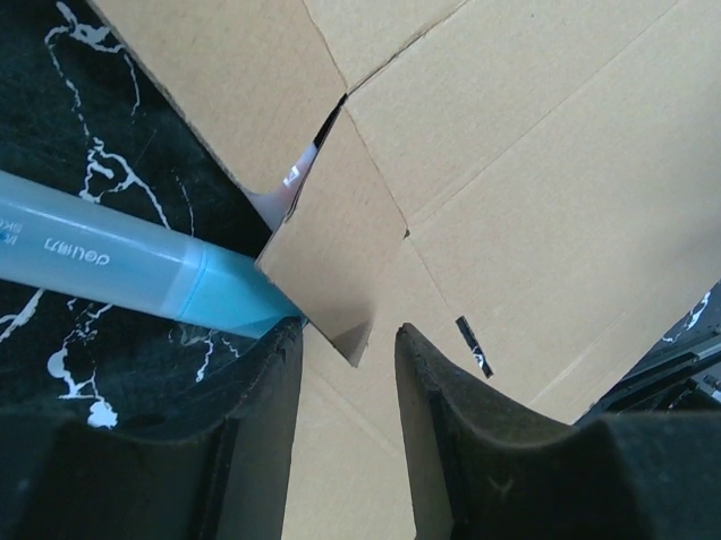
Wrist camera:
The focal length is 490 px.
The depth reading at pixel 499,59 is 166 millimeters.
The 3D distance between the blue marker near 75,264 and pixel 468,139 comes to 132 millimeters.
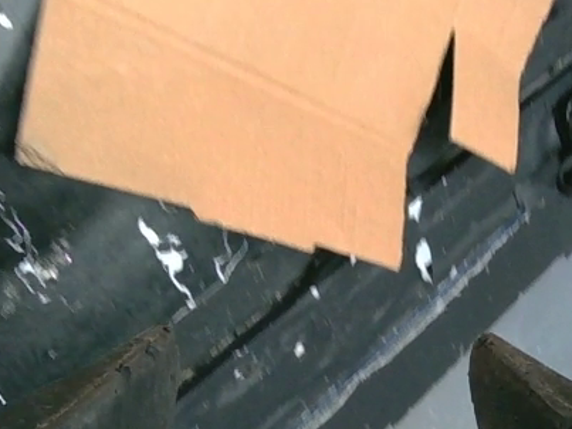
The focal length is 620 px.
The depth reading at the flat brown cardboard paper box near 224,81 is 247 millimeters.
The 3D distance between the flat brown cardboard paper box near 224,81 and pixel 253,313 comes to 105 millimeters.
